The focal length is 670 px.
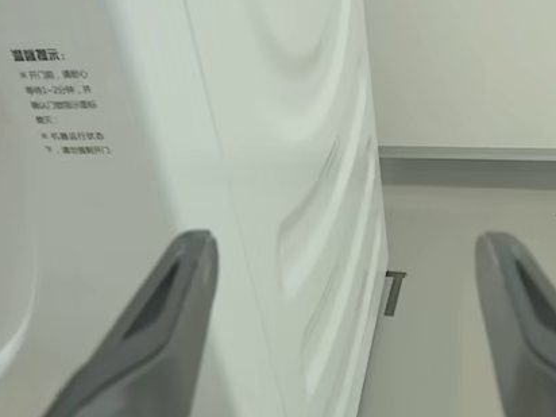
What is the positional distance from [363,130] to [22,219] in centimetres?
44.9

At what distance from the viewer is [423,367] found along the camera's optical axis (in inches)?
28.56

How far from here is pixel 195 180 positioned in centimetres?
30.1

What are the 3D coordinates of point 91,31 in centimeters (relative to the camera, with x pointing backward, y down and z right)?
(-25.0, -6.5, -7.0)

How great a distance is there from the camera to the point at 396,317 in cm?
80.1

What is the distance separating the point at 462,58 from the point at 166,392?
0.855 metres

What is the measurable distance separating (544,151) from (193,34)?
73.3 cm

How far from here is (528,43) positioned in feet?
2.747

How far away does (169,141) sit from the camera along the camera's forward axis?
0.278m

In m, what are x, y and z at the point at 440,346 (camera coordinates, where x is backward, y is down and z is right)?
(-0.746, 0.157, 0.184)

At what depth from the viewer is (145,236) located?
29.6 centimetres

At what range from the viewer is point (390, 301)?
82.3cm

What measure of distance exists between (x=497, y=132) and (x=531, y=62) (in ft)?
0.354

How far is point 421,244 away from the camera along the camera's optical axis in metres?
0.918

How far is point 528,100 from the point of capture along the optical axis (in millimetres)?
877

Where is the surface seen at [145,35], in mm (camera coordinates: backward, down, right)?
(-261, -67, -52)
